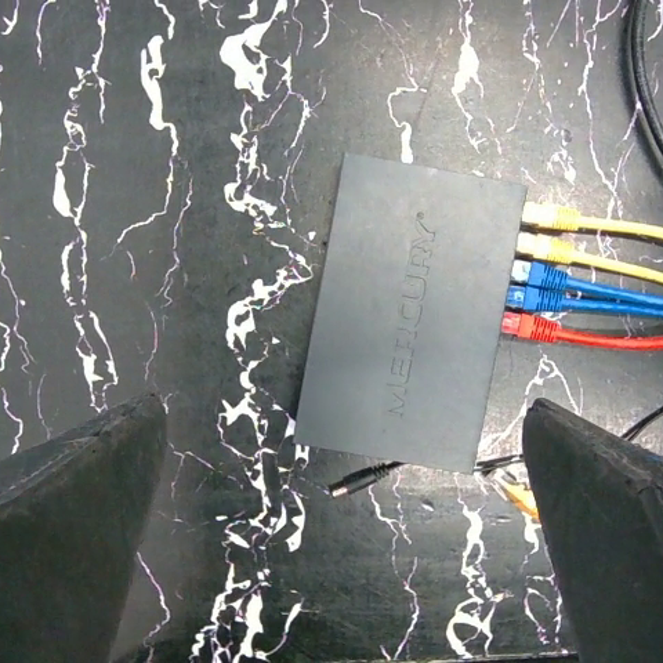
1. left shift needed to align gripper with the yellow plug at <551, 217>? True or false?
false
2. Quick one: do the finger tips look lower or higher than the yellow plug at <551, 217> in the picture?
lower
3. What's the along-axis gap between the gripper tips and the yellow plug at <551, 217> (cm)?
17.5 cm
